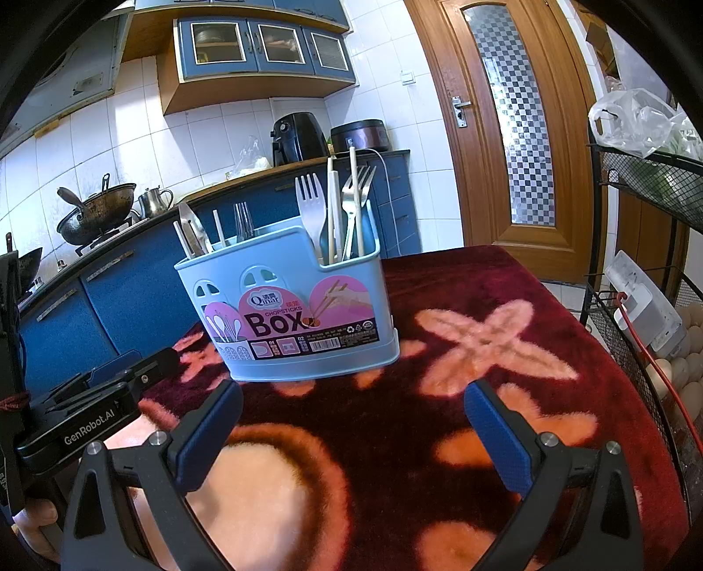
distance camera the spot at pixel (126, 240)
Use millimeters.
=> about 497 millimeters
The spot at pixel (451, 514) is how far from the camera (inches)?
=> about 4.1 inches
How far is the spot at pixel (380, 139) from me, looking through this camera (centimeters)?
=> about 126.9 centimeters
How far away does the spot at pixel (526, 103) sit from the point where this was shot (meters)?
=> about 0.823 meters
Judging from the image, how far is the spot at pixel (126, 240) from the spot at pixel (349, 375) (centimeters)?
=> about 67.0 centimeters
